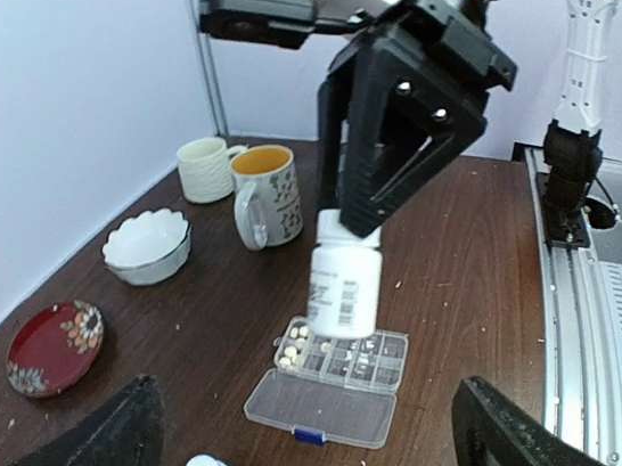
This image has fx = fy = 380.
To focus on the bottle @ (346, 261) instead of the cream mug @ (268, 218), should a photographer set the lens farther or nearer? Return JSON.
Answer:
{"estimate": "nearer"}
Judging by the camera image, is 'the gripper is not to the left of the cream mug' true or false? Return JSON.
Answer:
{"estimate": "true"}
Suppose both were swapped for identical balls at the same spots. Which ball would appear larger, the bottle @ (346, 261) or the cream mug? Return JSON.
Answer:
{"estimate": "the bottle"}
